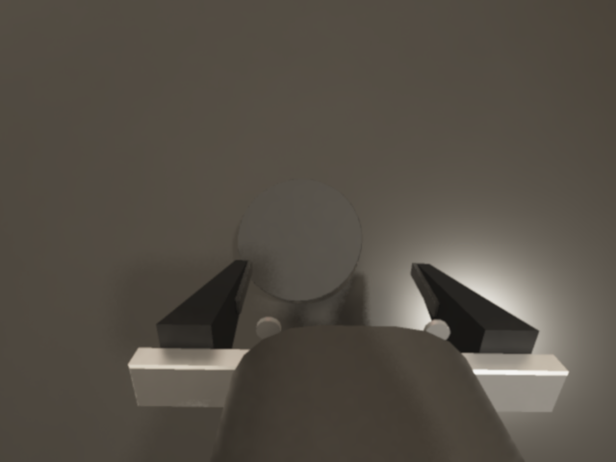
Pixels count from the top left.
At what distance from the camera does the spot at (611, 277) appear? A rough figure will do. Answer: 17cm
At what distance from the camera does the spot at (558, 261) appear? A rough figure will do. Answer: 17cm
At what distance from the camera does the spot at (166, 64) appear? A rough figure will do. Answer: 22cm
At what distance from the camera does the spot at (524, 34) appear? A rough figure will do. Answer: 20cm
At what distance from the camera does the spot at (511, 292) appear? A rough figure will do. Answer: 17cm
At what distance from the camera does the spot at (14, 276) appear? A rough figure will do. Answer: 20cm
